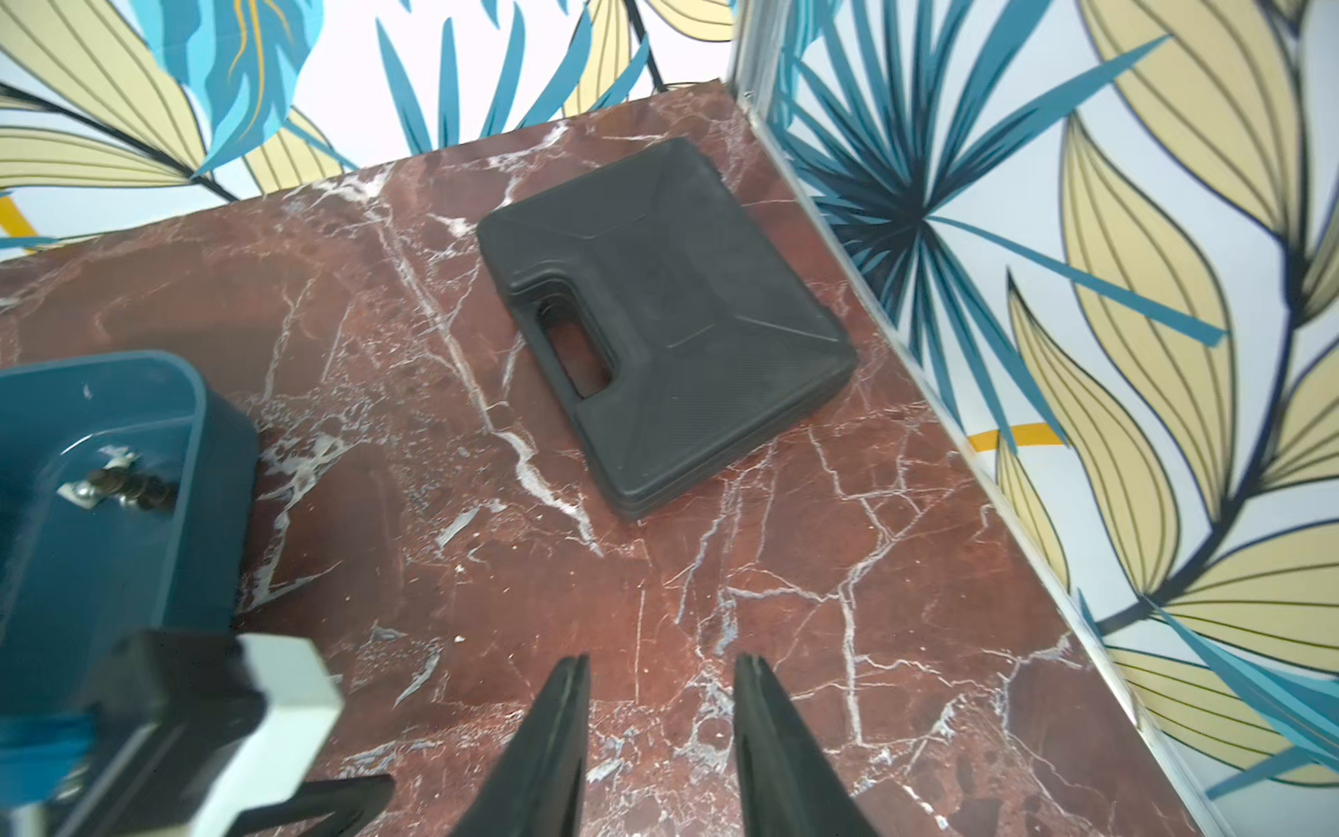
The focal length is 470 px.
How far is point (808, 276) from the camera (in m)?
0.412
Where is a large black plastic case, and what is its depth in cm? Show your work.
Pixel: (634, 248)
Opposite edges: (599, 169), (744, 453)
Apparent size = √((744 - 599)² + (453 - 169)²) = 319 px
Real size ≈ 22.9 cm
Distance from the camera = focal length · real size / apparent size = 470 · 22.9 / 319 = 33.7 cm
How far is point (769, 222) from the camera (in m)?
0.434
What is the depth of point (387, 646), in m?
0.295
